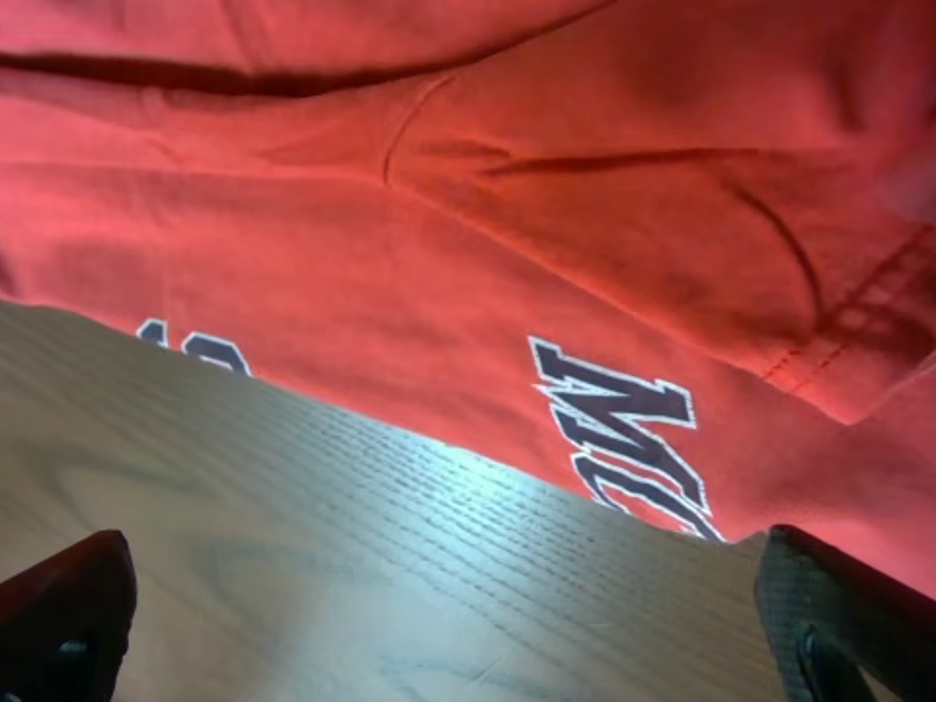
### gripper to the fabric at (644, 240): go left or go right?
right

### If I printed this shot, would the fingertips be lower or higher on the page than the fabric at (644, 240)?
lower

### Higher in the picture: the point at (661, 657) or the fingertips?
the fingertips

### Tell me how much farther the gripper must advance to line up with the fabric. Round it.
approx. 8 centimeters

